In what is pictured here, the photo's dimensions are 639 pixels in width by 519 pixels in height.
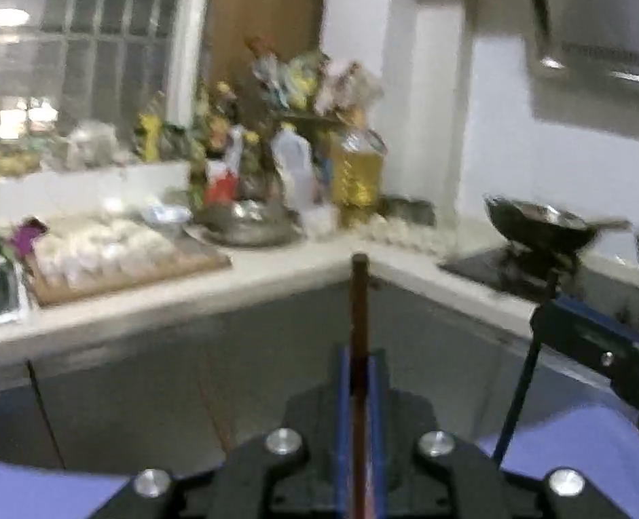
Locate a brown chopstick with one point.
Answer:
(360, 446)

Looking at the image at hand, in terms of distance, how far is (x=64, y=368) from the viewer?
1.844 ft

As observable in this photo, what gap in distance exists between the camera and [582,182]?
1044 mm

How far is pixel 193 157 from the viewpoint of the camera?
3.876 feet

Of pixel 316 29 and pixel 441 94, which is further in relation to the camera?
pixel 316 29

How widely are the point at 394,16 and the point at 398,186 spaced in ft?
1.91

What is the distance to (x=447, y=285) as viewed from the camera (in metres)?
0.85

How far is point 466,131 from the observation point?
1.30 metres

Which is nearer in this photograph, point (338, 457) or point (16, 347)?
point (338, 457)

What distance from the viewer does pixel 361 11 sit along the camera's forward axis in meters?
1.23

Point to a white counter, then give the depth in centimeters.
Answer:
(187,304), 69.7 centimeters

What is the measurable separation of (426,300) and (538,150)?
65.3cm

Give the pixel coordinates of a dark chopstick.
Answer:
[513,406]

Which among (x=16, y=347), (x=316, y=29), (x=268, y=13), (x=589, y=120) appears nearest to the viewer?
(x=16, y=347)

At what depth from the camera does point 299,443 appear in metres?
0.08

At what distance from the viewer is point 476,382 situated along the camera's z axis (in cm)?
82.6

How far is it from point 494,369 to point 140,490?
84.0cm

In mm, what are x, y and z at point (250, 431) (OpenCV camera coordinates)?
(-163, 389, 887)

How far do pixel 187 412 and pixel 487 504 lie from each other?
2.584 feet

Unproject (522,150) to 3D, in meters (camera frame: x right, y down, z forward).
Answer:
(0.627, -0.346, 1.168)
